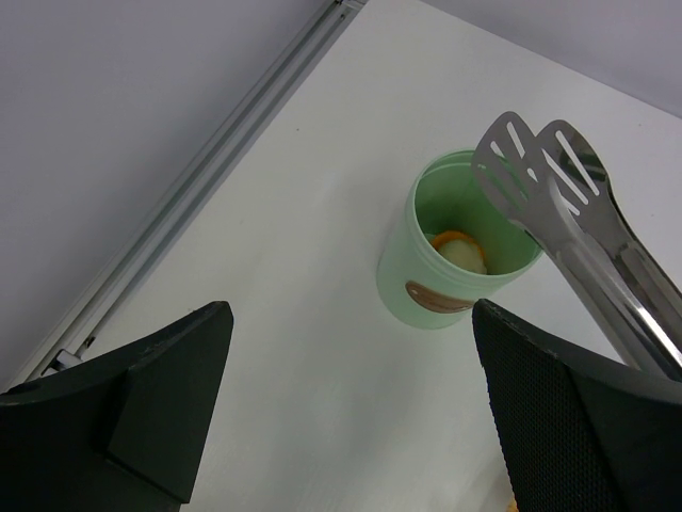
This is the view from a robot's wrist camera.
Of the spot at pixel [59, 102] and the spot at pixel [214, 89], the spot at pixel [214, 89] is lower.
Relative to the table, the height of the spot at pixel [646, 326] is 24.3 centimetres.
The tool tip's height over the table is 26.2 centimetres.
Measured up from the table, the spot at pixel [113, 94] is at 11.3 centimetres.
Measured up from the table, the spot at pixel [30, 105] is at 15.5 centimetres.
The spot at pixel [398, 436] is 0.0 centimetres above the table.
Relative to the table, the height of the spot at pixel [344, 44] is 0.0 centimetres.
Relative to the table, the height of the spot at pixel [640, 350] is 23.8 centimetres.
